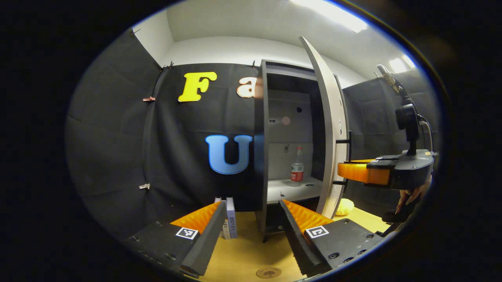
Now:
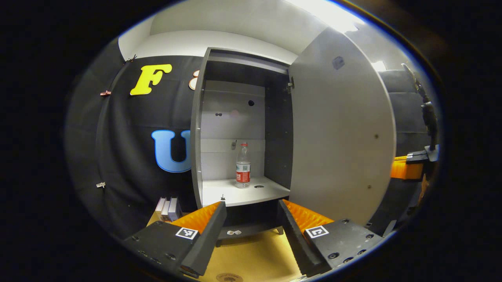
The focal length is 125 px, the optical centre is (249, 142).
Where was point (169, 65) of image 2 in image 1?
[213, 73]
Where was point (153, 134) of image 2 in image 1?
[207, 138]
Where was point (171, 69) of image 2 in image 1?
[217, 77]
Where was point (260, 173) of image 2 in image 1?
[309, 173]
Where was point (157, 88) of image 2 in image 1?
[205, 95]
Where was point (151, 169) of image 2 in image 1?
[204, 171]
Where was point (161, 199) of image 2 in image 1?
[216, 199]
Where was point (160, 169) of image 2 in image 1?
[213, 171]
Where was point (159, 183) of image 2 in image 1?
[212, 184]
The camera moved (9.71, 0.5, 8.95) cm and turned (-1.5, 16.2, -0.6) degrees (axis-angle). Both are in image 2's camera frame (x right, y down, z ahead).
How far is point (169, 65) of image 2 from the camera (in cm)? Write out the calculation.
Match in image 1: (213, 73)
Lens distortion: too large to triangulate
Depth by eye ≈ 65.4 cm
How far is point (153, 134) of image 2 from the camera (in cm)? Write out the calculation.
Match in image 1: (207, 138)
Lens distortion: too large to triangulate
Depth by eye ≈ 63.0 cm
